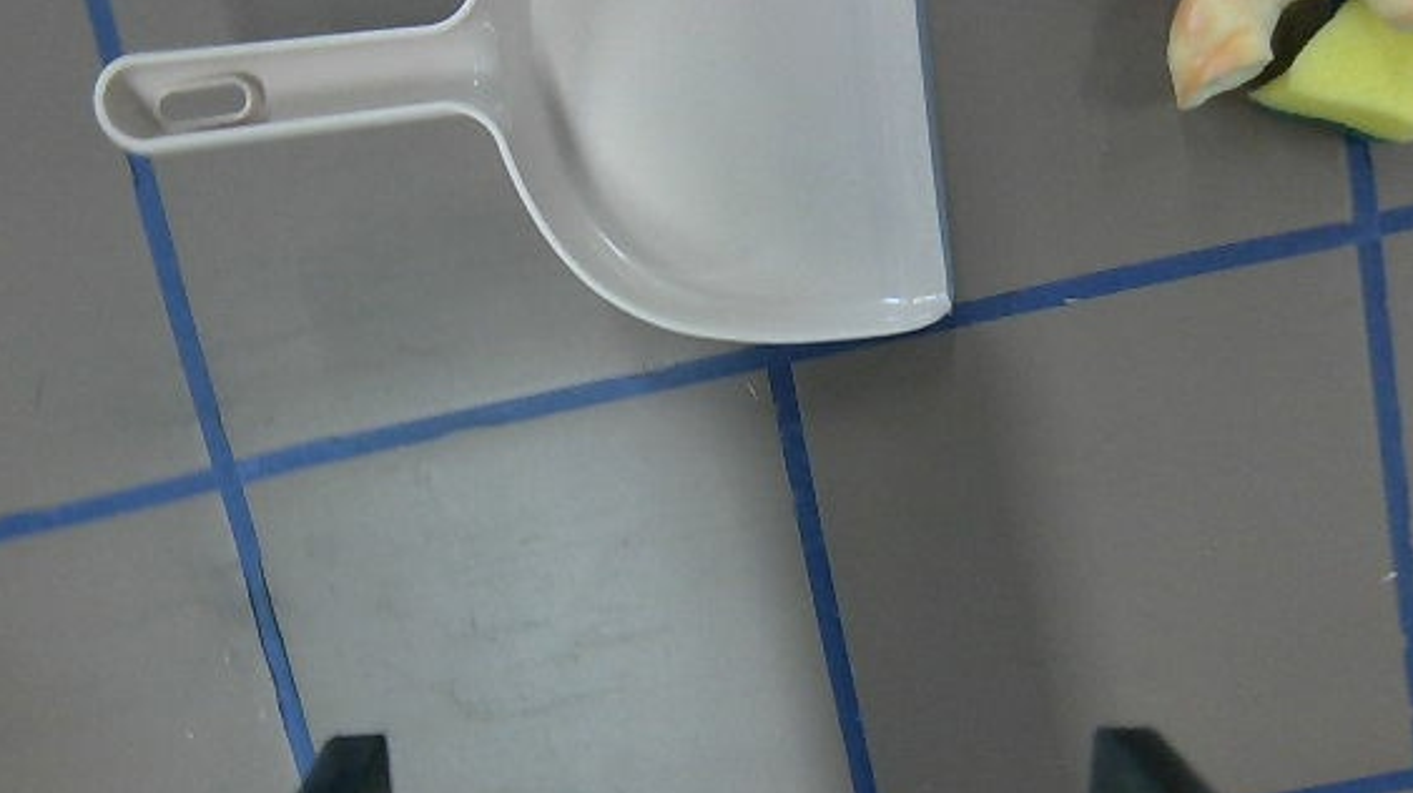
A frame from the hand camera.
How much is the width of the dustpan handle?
Roughly 1.3 inches.
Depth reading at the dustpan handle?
Roughly 15.5 inches.
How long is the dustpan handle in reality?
Roughly 5.0 inches.
